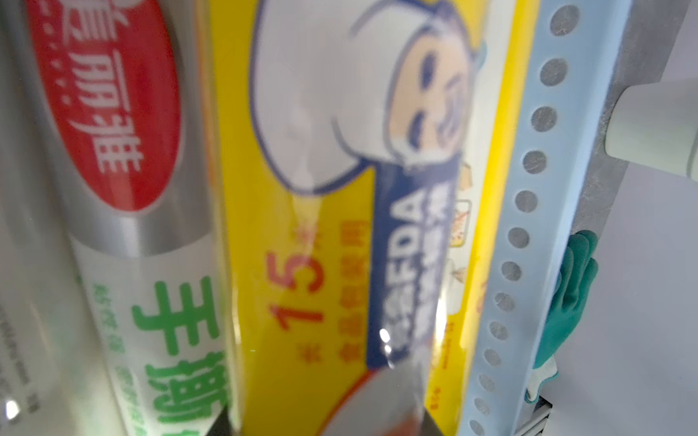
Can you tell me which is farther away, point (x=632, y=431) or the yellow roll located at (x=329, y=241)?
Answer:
point (x=632, y=431)
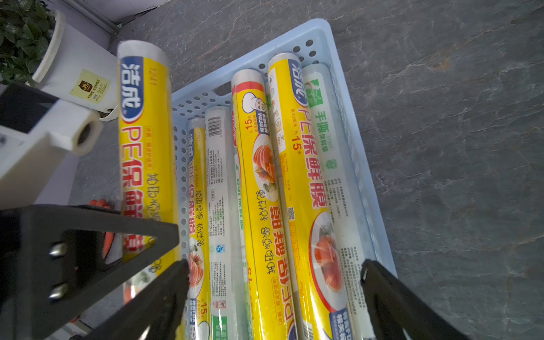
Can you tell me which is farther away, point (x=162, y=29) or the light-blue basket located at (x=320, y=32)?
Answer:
point (x=162, y=29)
